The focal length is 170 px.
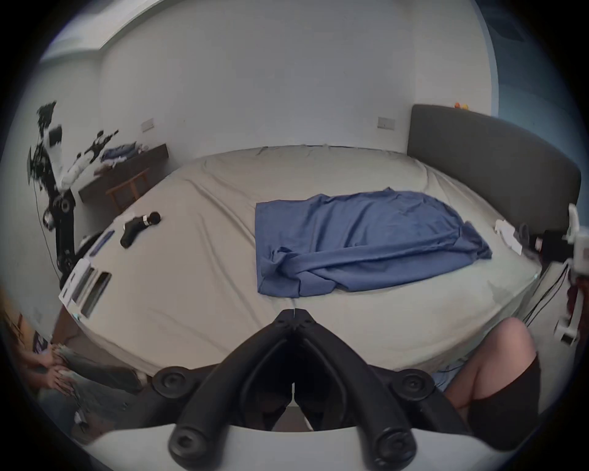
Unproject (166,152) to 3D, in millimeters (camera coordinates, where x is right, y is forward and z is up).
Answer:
(-1208, 1228, 794)

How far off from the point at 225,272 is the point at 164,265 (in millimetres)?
178

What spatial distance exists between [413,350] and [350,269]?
0.182 m

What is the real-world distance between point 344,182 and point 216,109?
1242mm

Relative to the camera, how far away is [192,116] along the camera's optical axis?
1085 millimetres

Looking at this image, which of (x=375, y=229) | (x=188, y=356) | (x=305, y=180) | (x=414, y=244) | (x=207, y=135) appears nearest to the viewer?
(x=188, y=356)

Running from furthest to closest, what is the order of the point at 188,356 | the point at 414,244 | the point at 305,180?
the point at 305,180
the point at 414,244
the point at 188,356

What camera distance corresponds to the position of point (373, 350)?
0.195 metres

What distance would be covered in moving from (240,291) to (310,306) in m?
0.124

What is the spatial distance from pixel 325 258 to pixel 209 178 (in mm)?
758

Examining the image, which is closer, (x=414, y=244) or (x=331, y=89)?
(x=414, y=244)

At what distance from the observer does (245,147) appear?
130.8 centimetres

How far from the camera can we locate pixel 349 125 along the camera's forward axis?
1.214m

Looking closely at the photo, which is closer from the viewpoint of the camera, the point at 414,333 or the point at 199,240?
the point at 414,333

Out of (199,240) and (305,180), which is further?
(305,180)

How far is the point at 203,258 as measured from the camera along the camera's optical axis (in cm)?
35.3

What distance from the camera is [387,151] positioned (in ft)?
4.160

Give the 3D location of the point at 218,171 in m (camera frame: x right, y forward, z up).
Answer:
(-0.427, 0.878, 0.364)

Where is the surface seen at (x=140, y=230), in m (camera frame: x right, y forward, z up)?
(-0.554, 0.467, 0.021)

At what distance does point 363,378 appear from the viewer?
0.046m

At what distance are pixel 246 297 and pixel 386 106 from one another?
1684 mm

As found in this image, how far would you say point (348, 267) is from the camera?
1.027 ft

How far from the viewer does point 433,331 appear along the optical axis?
0.194 metres
